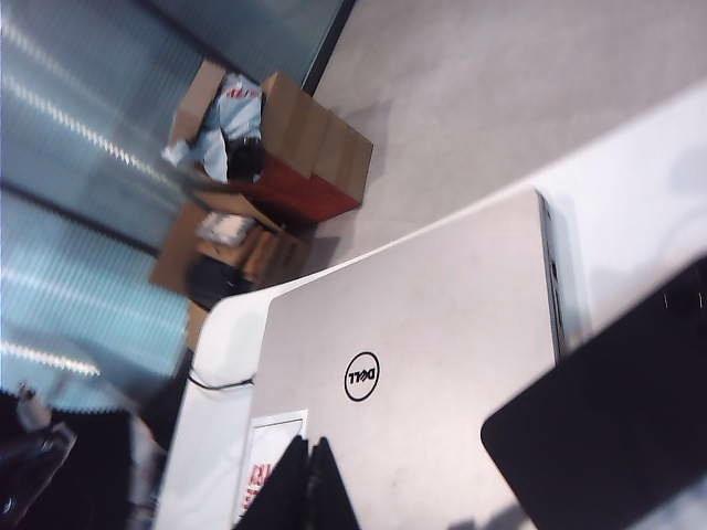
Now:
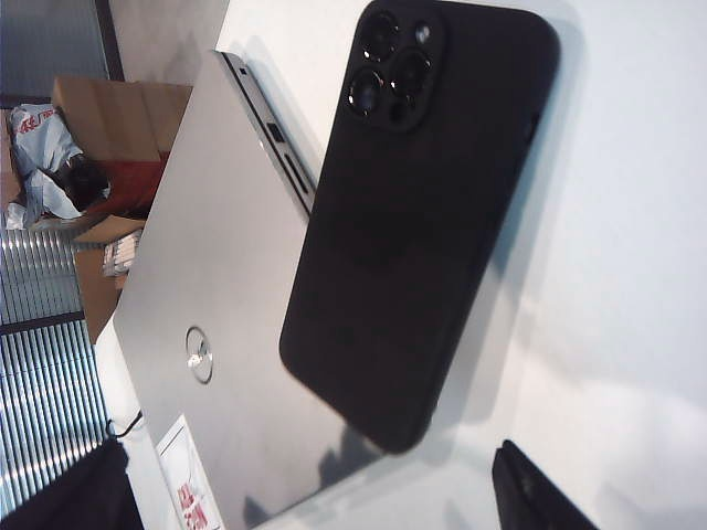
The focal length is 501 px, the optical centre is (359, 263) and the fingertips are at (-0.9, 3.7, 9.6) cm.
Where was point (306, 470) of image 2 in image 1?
[432, 523]
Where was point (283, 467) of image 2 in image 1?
[405, 507]
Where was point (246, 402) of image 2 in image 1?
[396, 438]
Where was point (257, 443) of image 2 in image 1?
[387, 474]
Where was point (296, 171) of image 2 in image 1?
[558, 306]
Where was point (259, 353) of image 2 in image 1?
[438, 411]
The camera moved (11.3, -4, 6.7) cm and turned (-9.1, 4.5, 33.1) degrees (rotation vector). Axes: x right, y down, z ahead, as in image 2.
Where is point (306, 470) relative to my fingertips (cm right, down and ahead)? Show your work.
Same point in image 1: (432, 523)
Lens distortion: small
Corrected for the turn = (432, 523) rotated by (9.1, -4.5, -33.1) degrees = (490, 366)
Parallax in x = 490 - 306 = 184 px
Pixels from centre = 490 - 359 = 131 px
Depth = (focal length * move right - pixels from centre * move ahead) / parallax = (501 * 11.3 - 131 * 6.7) / 184 = (5661.3 - 877.7) / 184 = 4783.6 / 184 = 26.0 cm
Right of the camera = (x - centre x) * depth / focal length = (306 - 359) * 26.0 / 501 = -2.8 cm
Down from the camera = (y - centre y) * depth / focal length = (470 - 263) * 26.0 / 501 = 10.7 cm
From the fingertips = (right, down, depth) - fingertips = (-2.8, 10.7, 26.0) - (-0.9, 3.7, 9.6) = (-1.9, 7.0, 16.4) cm
Would the fingertips close on that exact spot? no
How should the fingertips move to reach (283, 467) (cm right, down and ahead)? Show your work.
Same point in image 1: (405, 507)
Lens distortion: small
Corrected for the turn = (405, 507) rotated by (9.1, -4.5, -33.1) degrees = (462, 368)
Parallax in x = 462 - 283 = 179 px
Pixels from centre = 462 - 359 = 103 px
Depth = (focal length * move right - pixels from centre * move ahead) / parallax = (501 * 11.3 - 103 * 6.7) / 179 = (5661.3 - 690.1) / 179 = 4971.2 / 179 = 27.8 cm
Right of the camera = (x - centre x) * depth / focal length = (283 - 359) * 27.8 / 501 = -4.2 cm
Down from the camera = (y - centre y) * depth / focal length = (467 - 263) * 27.8 / 501 = 11.3 cm
From the fingertips = (right, down, depth) - fingertips = (-4.2, 11.3, 27.8) - (-0.9, 3.7, 9.6) = (-3.3, 7.6, 18.2) cm
Would the fingertips close on that exact spot? no
